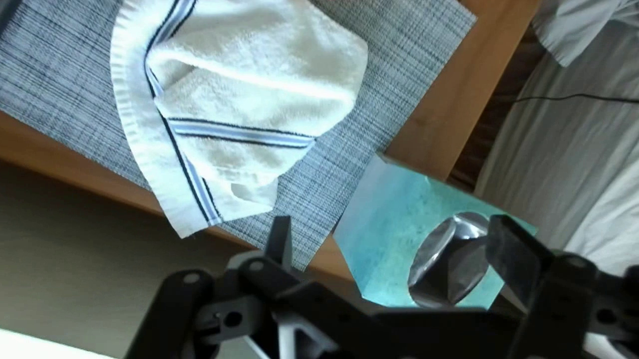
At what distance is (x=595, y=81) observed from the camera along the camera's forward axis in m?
0.579

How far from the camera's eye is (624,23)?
56.6 centimetres

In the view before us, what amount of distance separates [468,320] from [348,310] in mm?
31

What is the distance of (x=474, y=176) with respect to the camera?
80.6cm

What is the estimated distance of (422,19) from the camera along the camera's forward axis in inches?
14.77

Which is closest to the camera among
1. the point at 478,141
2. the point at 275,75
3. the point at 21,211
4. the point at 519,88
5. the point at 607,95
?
the point at 275,75

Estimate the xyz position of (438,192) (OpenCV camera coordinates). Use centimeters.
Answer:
(8.8, 0.8, 27.9)

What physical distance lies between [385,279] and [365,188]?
0.108 meters

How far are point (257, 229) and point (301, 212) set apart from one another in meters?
0.052

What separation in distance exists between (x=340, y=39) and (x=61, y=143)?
0.289 meters

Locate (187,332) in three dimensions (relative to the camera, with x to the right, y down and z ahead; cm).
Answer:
(-3.2, 3.6, 8.7)

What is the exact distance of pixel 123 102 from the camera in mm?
333

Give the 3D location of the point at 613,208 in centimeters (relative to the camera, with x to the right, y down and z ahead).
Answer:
(40.3, 3.7, 50.8)

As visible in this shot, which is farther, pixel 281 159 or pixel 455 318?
pixel 281 159

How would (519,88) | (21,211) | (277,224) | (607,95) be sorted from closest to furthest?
(277,224) < (21,211) < (607,95) < (519,88)

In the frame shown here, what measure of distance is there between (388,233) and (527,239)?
6.49 inches

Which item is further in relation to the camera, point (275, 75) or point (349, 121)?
point (349, 121)

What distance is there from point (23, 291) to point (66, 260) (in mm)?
46

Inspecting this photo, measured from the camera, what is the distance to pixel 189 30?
33.7 cm

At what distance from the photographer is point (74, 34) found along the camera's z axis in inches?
13.22

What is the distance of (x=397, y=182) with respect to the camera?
0.311 m

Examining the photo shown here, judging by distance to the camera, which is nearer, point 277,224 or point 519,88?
point 277,224

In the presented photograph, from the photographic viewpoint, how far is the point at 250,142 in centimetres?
35.7
